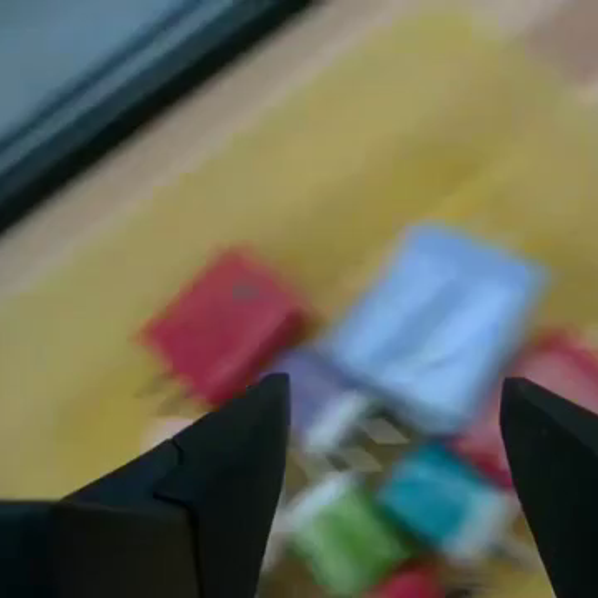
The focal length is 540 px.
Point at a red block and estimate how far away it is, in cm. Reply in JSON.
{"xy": [225, 324], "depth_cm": 21.1}
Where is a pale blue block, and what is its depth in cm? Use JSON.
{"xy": [437, 324], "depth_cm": 16.6}
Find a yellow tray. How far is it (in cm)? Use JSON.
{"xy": [42, 417], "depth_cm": 24.2}
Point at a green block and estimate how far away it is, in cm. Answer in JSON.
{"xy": [348, 540], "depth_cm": 17.2}
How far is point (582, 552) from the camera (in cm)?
7.6
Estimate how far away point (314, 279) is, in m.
0.24
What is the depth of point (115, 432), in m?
0.23
